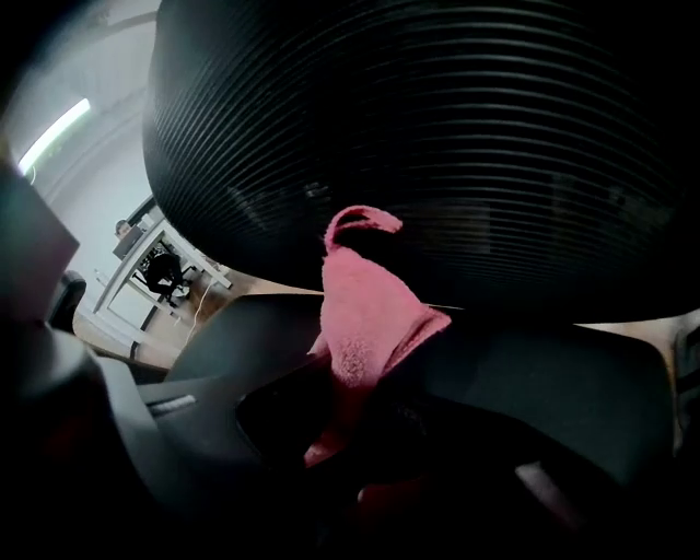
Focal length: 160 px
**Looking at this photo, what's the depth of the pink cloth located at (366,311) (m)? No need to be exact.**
0.09

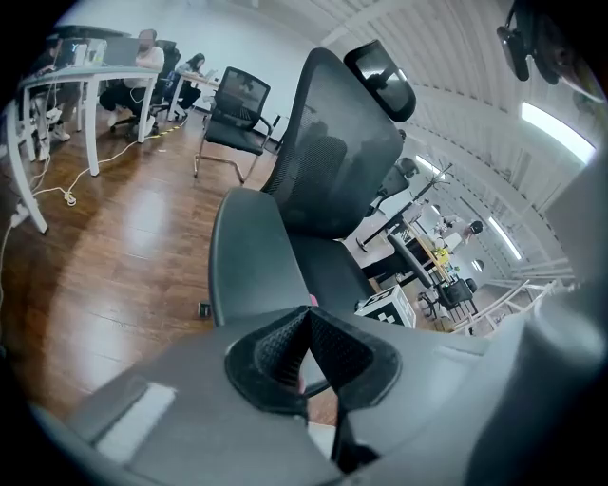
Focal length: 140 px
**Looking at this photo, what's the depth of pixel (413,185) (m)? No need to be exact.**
3.35

